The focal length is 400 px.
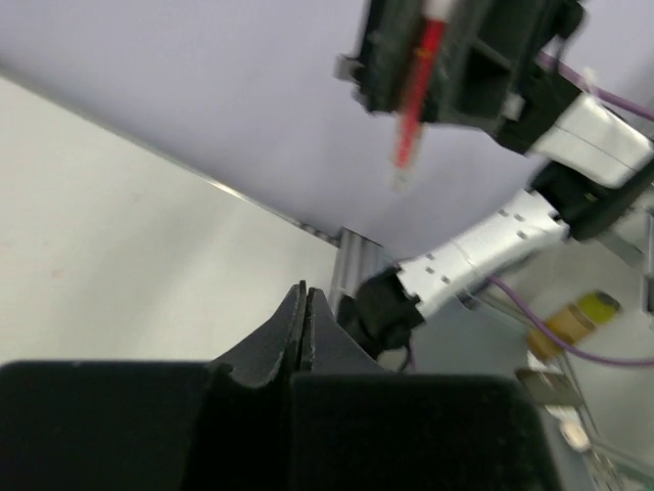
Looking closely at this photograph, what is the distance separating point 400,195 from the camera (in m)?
0.758

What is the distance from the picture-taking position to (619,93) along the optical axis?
62.6 cm

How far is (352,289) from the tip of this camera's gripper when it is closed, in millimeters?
547

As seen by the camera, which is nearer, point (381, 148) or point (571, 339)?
point (381, 148)

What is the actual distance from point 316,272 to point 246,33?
0.400 metres

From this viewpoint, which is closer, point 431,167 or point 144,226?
point 144,226

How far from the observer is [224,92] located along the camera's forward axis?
2.238 feet

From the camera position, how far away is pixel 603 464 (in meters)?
0.699

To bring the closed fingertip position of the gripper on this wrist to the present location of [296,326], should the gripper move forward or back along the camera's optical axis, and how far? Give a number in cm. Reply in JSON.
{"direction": "back", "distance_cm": 4.7}

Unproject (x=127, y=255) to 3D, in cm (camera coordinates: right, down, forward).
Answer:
(-26.3, 0.9, 52.7)

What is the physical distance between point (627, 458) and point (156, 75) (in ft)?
3.597

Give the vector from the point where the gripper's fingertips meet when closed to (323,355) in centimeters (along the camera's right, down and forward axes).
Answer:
(0.5, 0.5, -6.6)

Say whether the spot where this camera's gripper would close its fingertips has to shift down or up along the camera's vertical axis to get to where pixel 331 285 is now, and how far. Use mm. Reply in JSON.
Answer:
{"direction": "down", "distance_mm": 47}

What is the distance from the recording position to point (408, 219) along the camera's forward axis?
784 millimetres

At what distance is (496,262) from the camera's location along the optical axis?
1.509 ft

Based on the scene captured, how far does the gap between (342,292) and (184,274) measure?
257 millimetres

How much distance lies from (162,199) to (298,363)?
614 mm

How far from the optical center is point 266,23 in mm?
612

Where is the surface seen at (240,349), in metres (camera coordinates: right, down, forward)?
(-0.019, 0.022, 0.088)

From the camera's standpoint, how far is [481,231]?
1.545 ft

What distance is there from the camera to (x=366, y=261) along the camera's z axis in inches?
30.52

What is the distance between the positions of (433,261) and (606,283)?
1.806 ft

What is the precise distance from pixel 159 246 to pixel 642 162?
577mm

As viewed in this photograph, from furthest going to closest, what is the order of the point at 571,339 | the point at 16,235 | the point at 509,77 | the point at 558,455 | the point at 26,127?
the point at 571,339 → the point at 558,455 → the point at 26,127 → the point at 16,235 → the point at 509,77

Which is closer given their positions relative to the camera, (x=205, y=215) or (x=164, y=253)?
(x=164, y=253)

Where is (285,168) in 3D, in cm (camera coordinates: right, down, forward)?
(-7.5, -15.0, 75.1)

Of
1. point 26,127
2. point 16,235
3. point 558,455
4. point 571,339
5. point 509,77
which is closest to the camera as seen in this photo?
point 509,77
